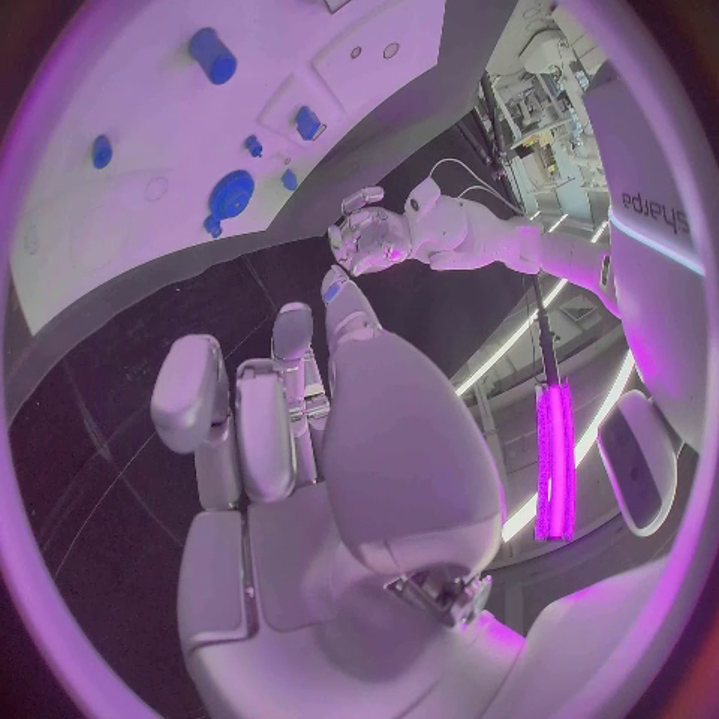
**Question:** What distance is the spot at x=223, y=222 from the camera at?
**Answer:** Somewhere near 234 mm.

**Question:** What distance is the spot at x=477, y=345 from the camera at?
**Answer:** Somewhere near 1254 mm.

**Question:** What distance is the spot at x=517, y=456 from the camera at?
**Answer:** Somewhere near 2045 mm.

**Question:** What distance is the spot at x=186, y=297 from the camera at?
**Answer:** Somewhere near 590 mm.

**Question:** What distance is the spot at x=396, y=328 from the camera at?
**Answer:** Somewhere near 1141 mm.

**Question:** What distance is the spot at x=217, y=297 from the camera at?
**Answer:** Somewhere near 722 mm.

**Question:** What's the depth to the spot at x=417, y=324?
**Answer:** Its depth is about 1159 mm.

